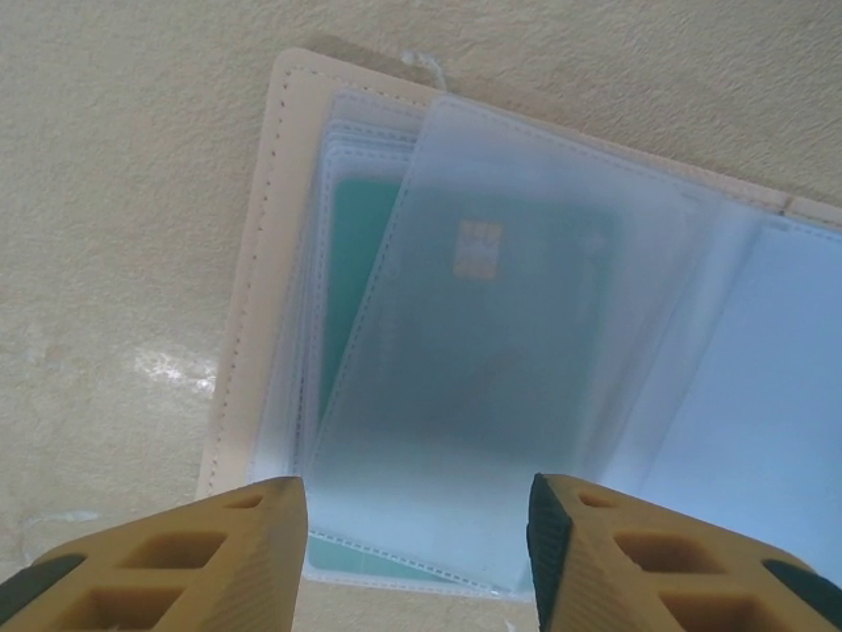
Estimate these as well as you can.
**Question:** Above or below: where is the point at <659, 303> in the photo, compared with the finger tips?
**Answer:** above

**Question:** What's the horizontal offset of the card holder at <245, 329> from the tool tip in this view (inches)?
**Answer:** 1.5 in left

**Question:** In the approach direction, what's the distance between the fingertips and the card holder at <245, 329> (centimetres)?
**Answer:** about 2.9 cm

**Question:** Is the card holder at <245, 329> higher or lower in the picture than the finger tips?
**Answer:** higher

